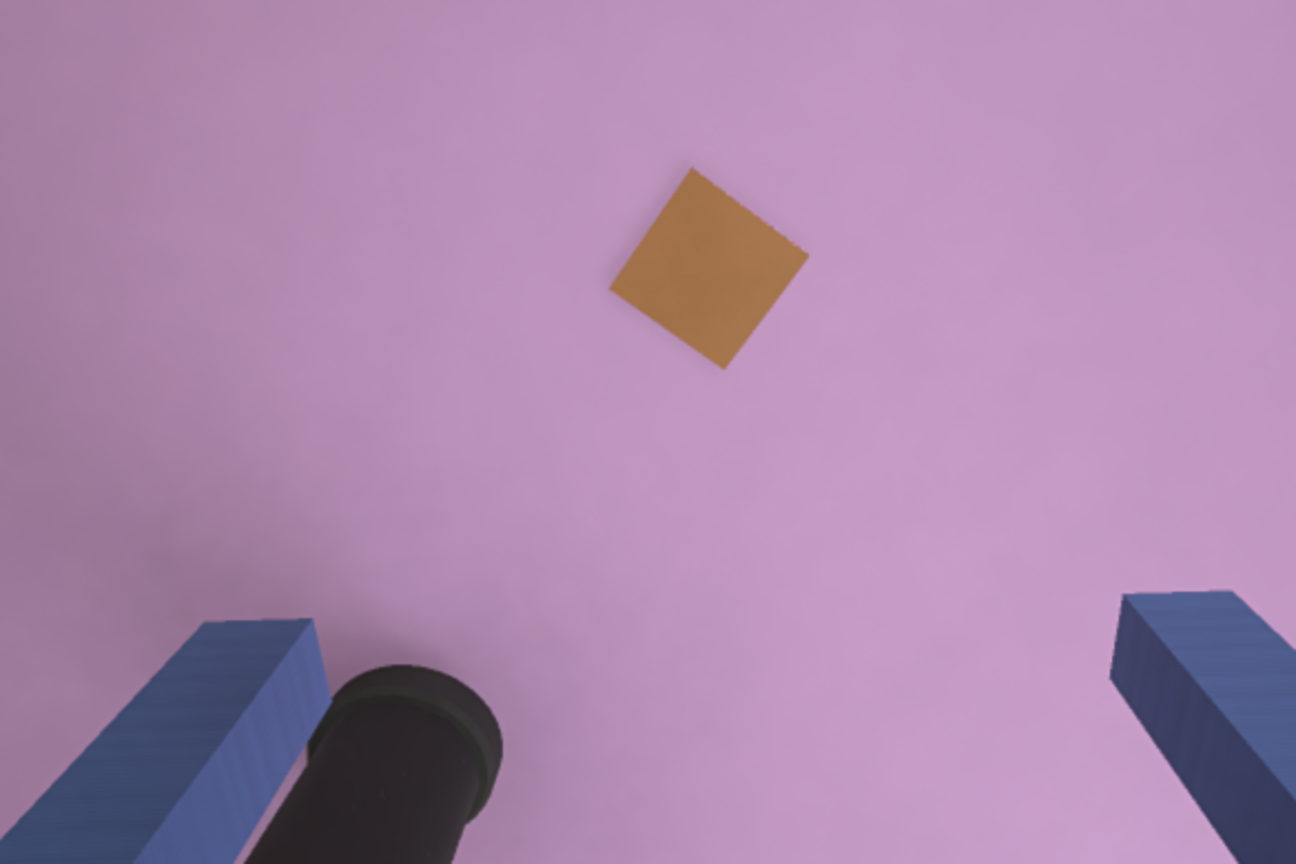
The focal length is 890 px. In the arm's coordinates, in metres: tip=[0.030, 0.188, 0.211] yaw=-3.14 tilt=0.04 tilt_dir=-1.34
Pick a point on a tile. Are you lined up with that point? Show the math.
Tile: at (707, 269)
Where the gripper would land: (713, 294)
Gap right in the picture ≈ -0.002 m
Gap up in the picture ≈ 0.010 m
Picture right, in the arm's axes = (cos(yaw), sin(yaw)) = (cos(-3.14), sin(-3.14)) = (-1.000, -0.002)
Picture up, in the arm's axes = (-sin(yaw), cos(yaw)) = (0.002, -1.000)
Move = gap right * picture right + gap up * picture up = -0.002 * (-1.000, -0.002) + 0.010 * (0.002, -1.000) = (0.002, -0.010) m
Goal = tip + move = (0.030, 0.188) + (0.002, -0.010) = (0.032, 0.178) m
Length of the move = sqrt(0.002^2 + (-0.010)^2) = 0.010 m
Lined up (within 0.02 m)? 0.010 < 0.02, so yes
